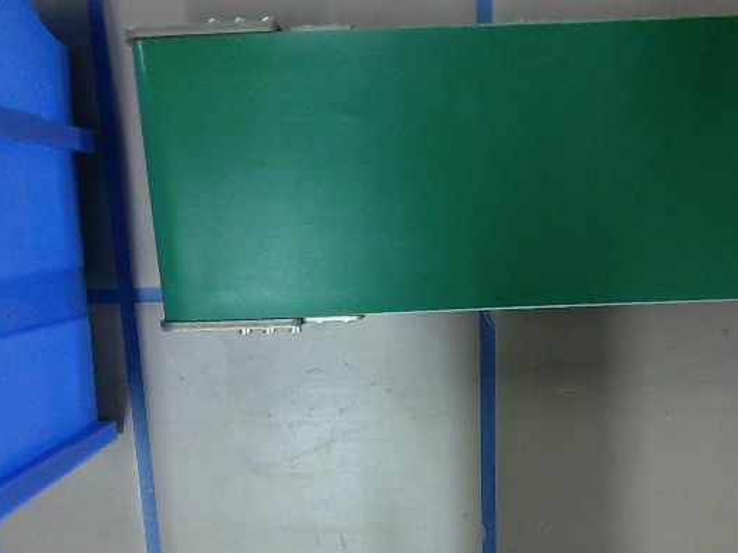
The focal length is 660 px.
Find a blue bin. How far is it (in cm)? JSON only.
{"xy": [50, 431], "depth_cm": 39.0}
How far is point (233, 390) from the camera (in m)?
0.452
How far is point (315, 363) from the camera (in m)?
0.449
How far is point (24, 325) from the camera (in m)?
0.364
